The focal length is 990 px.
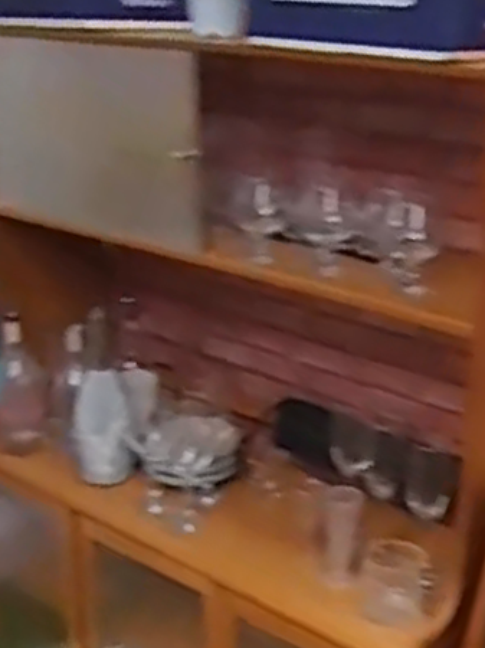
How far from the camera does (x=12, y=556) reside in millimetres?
1916

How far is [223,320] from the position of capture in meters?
1.771

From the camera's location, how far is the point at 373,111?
4.712 feet

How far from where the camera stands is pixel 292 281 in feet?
4.363

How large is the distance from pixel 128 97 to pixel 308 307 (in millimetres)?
447

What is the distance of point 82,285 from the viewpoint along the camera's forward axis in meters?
1.635

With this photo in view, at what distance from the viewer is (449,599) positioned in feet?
3.989

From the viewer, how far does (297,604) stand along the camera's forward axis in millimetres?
1392

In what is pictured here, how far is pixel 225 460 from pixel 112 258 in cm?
36.4

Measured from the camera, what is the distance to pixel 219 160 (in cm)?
143.4

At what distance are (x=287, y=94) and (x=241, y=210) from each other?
180 millimetres

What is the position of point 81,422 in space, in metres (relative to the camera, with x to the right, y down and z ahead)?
(-0.249, 0.156, 1.576)

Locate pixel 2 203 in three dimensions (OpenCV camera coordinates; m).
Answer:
(-0.382, -0.190, 1.661)

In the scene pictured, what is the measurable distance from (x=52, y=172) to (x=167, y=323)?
31.2 cm

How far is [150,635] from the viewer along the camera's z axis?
1577mm

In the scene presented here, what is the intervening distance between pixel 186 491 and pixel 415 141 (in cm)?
63.4

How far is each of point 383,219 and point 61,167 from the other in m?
0.587

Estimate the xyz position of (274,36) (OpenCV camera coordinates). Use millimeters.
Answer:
(42, -357, 1272)
